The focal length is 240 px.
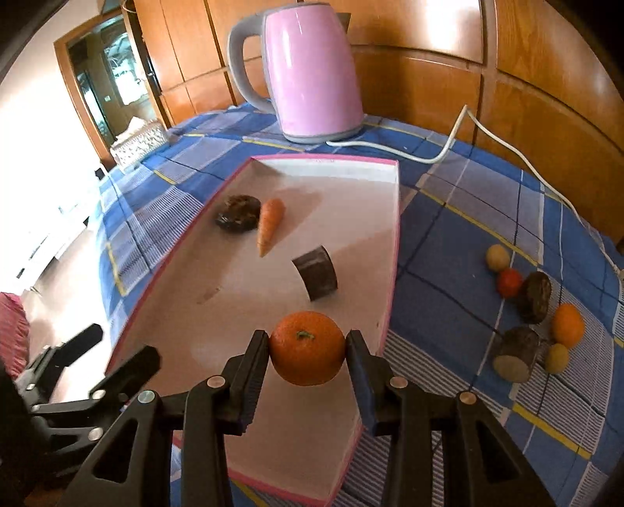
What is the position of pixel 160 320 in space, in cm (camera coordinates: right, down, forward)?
(-13.4, 4.4, 18.8)

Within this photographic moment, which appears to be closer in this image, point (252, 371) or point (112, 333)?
point (252, 371)

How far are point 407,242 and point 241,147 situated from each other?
350 millimetres

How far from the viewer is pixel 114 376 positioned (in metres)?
0.085

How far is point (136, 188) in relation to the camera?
407 millimetres

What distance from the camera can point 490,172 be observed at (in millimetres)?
258

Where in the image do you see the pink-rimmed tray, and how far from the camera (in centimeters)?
(394, 250), 16.0 centimeters

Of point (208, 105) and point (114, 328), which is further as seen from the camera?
point (208, 105)

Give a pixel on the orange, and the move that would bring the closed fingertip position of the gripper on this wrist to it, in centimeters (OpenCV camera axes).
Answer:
[307, 353], offset (-0.1, 0.0, -2.7)

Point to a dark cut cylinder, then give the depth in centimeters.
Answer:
[316,273], 15.8 centimeters

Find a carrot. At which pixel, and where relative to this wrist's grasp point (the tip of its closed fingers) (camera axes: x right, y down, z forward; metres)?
(269, 224), offset (-0.035, -0.080, 0.089)

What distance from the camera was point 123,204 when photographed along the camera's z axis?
0.367m

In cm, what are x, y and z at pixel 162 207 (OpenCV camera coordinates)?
(-22.4, -10.0, 31.3)

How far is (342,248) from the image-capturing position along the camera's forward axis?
7.97 inches

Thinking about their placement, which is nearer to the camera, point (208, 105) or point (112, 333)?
point (112, 333)

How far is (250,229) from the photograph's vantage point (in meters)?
0.235

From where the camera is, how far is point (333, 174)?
26.7 cm

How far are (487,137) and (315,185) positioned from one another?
1.100ft

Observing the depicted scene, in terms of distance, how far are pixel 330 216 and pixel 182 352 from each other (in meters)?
0.181

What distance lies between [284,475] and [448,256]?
215mm

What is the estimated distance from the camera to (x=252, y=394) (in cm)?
7.8
